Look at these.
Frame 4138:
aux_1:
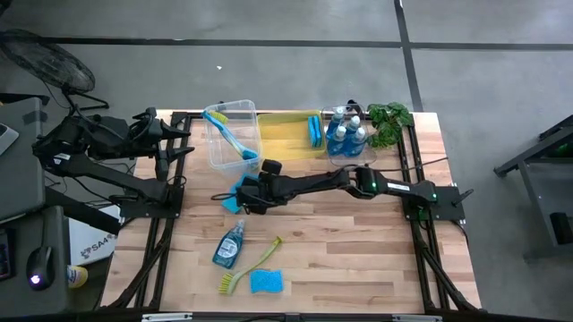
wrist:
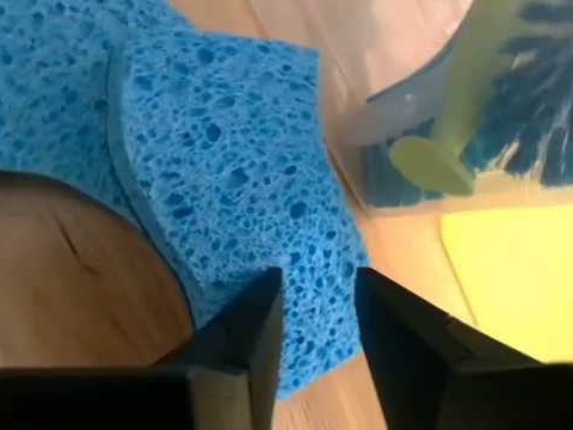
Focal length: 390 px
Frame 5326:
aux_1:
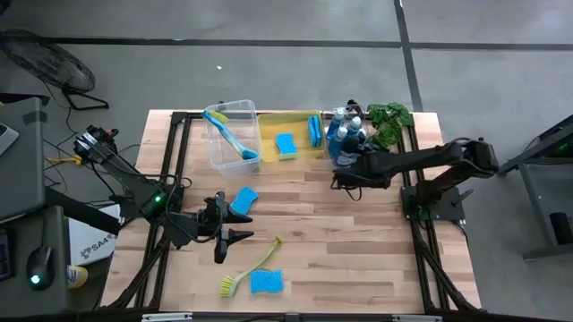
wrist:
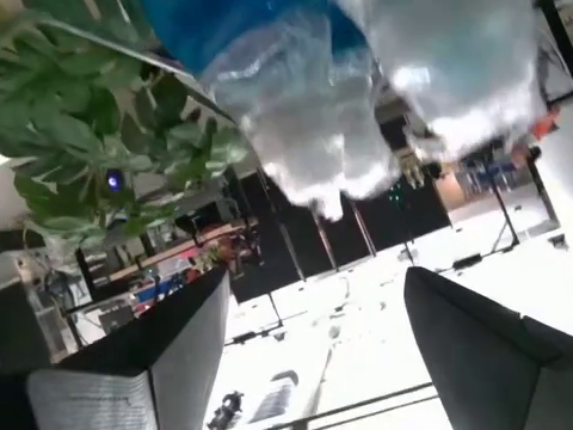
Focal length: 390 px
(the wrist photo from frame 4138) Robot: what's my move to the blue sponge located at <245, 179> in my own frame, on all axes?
2.2 centimeters to the left, 2.7 centimeters up, 0.7 centimeters forward
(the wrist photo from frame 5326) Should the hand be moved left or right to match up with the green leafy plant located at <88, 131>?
left
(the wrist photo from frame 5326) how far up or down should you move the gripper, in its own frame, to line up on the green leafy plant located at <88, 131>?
2.6 centimeters up
